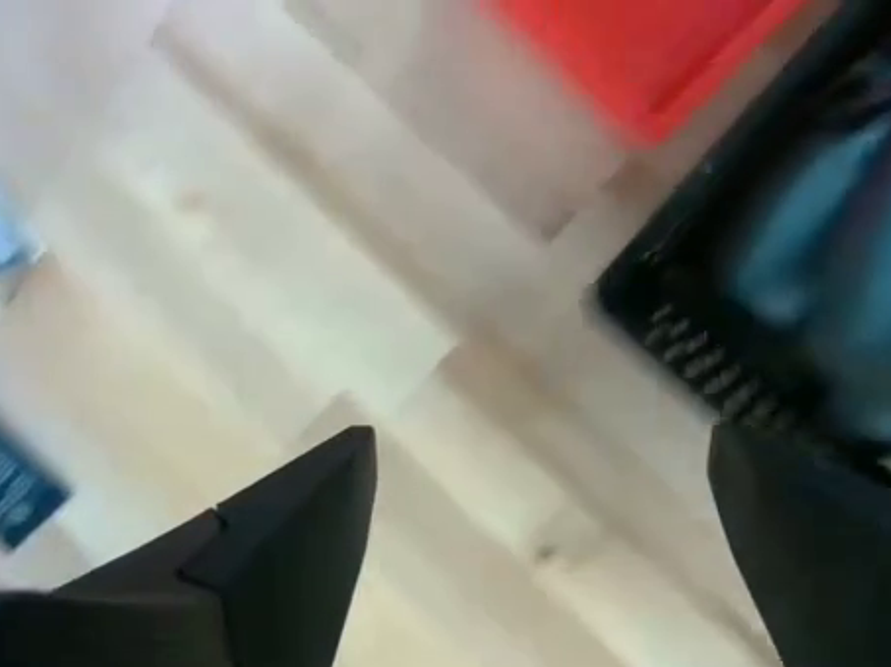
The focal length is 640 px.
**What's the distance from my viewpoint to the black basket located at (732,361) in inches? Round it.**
7 inches

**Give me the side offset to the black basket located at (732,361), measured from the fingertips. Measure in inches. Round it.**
Right: 2 inches

